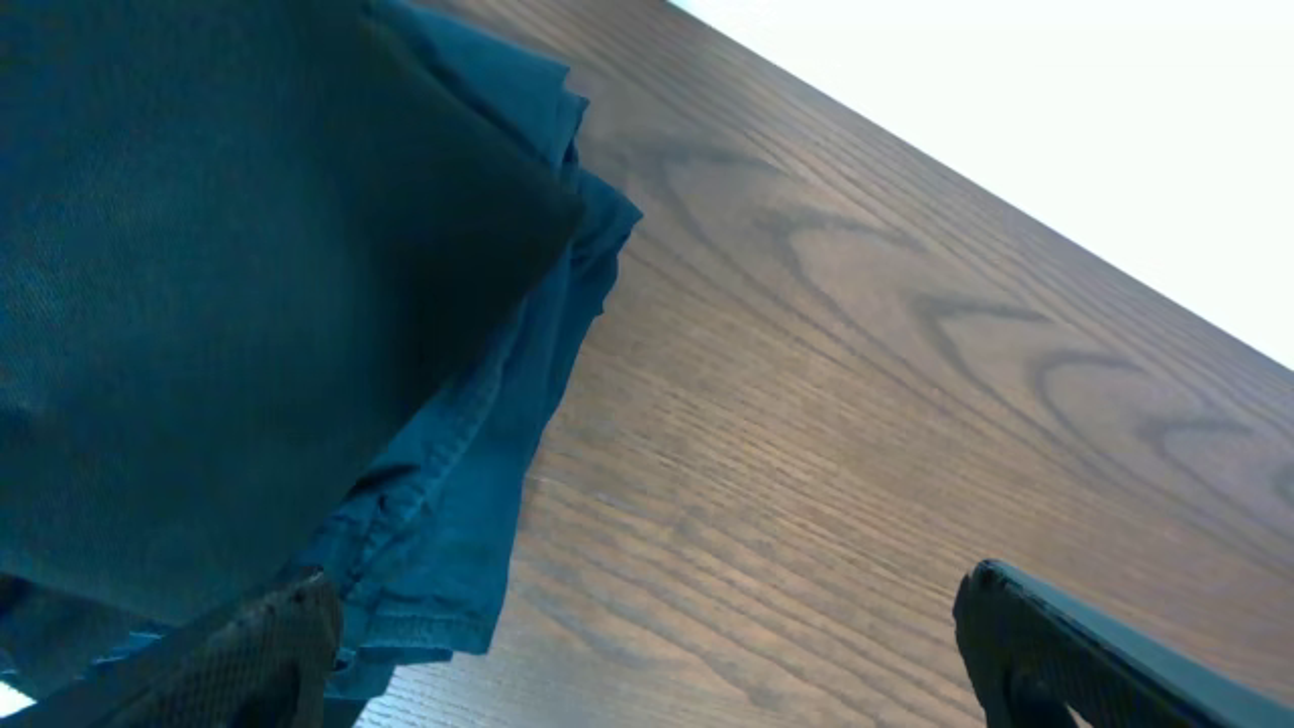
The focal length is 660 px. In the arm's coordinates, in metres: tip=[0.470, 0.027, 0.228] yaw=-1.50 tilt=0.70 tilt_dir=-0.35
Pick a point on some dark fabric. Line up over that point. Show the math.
Dark fabric: pixel (286, 231)
Going straight down, the gripper lands at: (508, 526)
Offset right in the picture: about -0.072 m
Offset up in the picture: about 0.084 m
Picture right, in the arm's axes = (cos(yaw), sin(yaw)) = (cos(-1.50), sin(-1.50)) = (0.071, -0.997)
Picture up, in the arm's axes = (-sin(yaw), cos(yaw)) = (0.997, 0.071)
Move = offset right * picture right + offset up * picture up = -0.072 * (0.071, -0.997) + 0.084 * (0.997, 0.071) = (0.079, 0.078) m
Target = tip + move = (0.470, 0.027) + (0.079, 0.078) = (0.549, 0.105) m
Distance to move = sqrt(0.079^2 + 0.078^2) = 0.111 m
Lined up before the move (within 0.02 m)? 0.111 >= 0.02, so no
